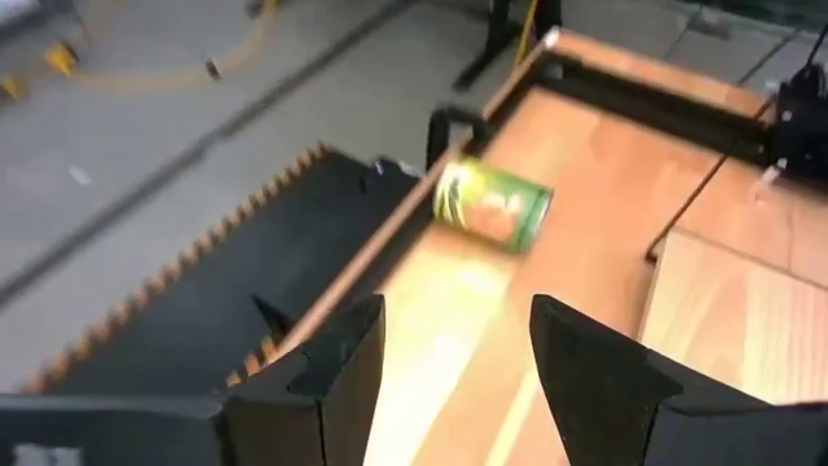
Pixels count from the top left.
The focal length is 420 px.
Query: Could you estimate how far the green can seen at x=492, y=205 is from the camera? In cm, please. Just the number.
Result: 38.7
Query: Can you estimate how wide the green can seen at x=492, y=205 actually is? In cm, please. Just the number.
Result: 6.5
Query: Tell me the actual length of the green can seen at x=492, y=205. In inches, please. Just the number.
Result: 4.0
